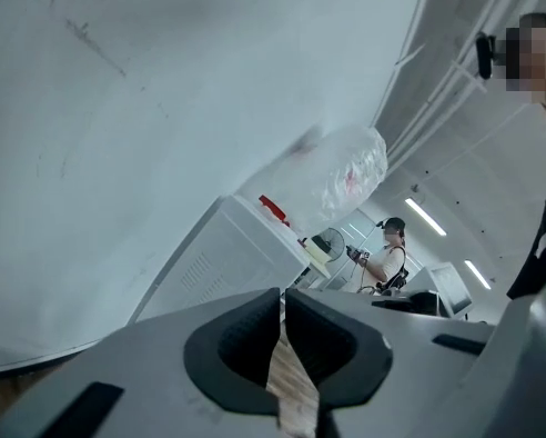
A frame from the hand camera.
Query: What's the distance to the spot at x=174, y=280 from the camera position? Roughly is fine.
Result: 44 centimeters
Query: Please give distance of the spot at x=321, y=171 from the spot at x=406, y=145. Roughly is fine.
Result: 209 centimeters
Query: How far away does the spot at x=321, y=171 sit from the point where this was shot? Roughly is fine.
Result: 48 centimeters
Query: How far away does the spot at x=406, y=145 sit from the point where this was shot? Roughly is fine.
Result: 165 centimeters
